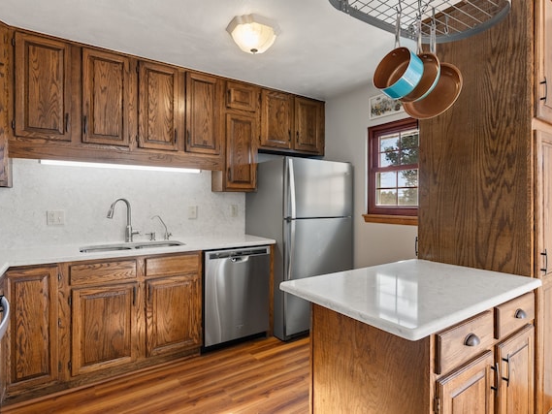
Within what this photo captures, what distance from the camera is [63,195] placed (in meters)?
2.65

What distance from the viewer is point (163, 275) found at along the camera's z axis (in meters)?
2.53

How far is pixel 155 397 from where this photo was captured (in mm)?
2172

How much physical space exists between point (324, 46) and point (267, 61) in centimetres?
50

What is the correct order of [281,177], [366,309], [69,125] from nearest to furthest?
1. [366,309]
2. [69,125]
3. [281,177]

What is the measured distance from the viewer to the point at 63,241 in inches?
105

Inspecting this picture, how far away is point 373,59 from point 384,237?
1505 mm

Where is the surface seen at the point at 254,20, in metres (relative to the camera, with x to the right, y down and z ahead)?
(-0.12, -1.09, 2.01)

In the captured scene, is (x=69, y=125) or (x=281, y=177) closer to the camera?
(x=69, y=125)

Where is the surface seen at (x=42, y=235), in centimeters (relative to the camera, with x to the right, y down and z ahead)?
(-172, 21, 258)

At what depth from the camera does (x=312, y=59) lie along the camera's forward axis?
263cm

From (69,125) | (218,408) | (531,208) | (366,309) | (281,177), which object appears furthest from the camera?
(281,177)

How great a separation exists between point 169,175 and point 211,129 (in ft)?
1.85

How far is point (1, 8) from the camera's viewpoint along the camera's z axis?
202 centimetres

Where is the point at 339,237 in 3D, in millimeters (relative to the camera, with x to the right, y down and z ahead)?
(608, 288, 3244)

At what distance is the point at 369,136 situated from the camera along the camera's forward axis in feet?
10.7

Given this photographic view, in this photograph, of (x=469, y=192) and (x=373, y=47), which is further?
(x=373, y=47)

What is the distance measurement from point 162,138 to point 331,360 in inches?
85.1

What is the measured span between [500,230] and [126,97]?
259 cm

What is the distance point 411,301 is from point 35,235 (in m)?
2.62

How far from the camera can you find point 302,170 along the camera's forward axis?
9.83 feet

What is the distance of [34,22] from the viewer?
2.17 meters

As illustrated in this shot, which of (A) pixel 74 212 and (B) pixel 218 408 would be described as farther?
(A) pixel 74 212
